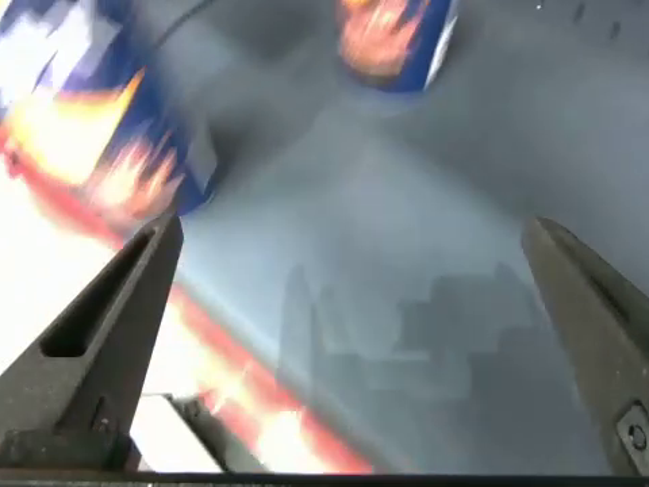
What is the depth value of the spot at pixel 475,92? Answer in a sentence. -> It's roughly 0.272 meters from the lens.
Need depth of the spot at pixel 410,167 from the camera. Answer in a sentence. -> That's 0.249 meters.
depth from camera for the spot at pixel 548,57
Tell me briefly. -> 0.286 meters.
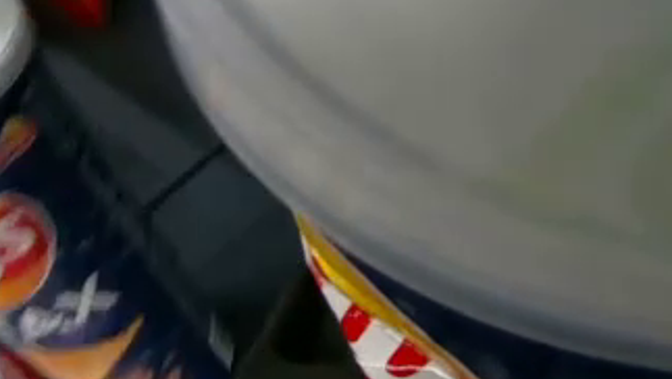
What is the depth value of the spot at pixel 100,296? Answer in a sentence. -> It's roughly 0.210 meters from the lens.
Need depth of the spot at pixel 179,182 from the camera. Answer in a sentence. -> That's 0.409 meters.
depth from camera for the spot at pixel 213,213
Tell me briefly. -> 0.391 meters.
